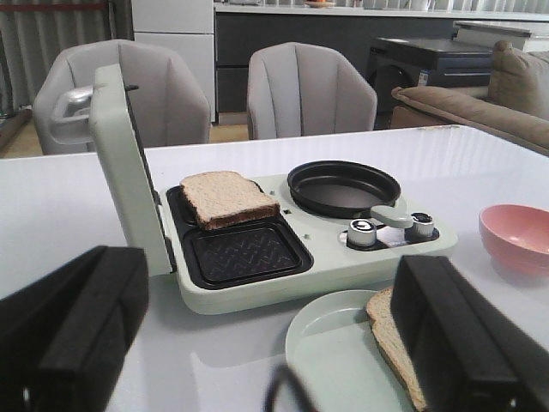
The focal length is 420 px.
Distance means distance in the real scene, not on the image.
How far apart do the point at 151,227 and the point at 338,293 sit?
0.742ft

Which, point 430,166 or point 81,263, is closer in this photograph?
point 81,263

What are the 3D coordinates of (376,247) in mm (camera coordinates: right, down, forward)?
(119, 71, 497)

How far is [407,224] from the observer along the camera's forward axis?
0.476 metres

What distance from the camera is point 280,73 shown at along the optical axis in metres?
1.445

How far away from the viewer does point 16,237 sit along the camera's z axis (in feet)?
1.931

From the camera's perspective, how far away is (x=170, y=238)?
48.2 cm

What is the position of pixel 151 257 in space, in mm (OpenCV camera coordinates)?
(-110, 63, 374)

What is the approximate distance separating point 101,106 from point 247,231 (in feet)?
0.779

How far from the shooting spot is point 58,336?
0.074m

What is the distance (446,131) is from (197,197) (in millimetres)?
824

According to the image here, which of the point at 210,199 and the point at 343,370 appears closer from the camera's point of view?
the point at 343,370

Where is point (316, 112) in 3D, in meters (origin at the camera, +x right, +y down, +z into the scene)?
(0.146, -0.269, 1.510)

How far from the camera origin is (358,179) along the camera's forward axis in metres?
0.678

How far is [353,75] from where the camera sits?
1471 mm

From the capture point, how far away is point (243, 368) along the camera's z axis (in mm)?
405

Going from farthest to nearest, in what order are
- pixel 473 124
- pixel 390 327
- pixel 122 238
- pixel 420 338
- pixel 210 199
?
1. pixel 473 124
2. pixel 122 238
3. pixel 210 199
4. pixel 390 327
5. pixel 420 338

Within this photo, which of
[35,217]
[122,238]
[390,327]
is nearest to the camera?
[390,327]

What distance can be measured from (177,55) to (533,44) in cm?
199.8

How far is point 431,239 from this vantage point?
52.2 centimetres

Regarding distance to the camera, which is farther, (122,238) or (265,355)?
(122,238)

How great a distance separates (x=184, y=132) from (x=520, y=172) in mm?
910

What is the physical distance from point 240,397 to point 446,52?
212.7 cm
